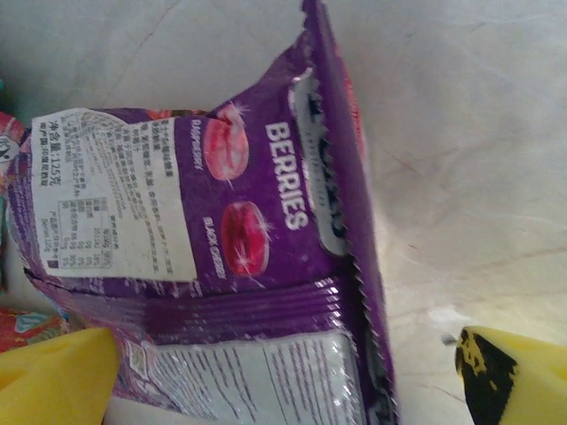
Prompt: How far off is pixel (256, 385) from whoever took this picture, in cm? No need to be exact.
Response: approx. 10 cm

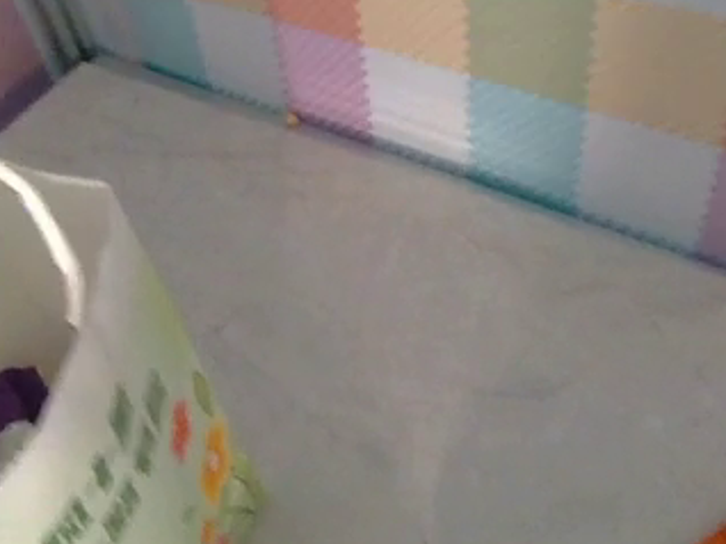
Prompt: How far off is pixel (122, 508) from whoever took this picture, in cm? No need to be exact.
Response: approx. 32 cm

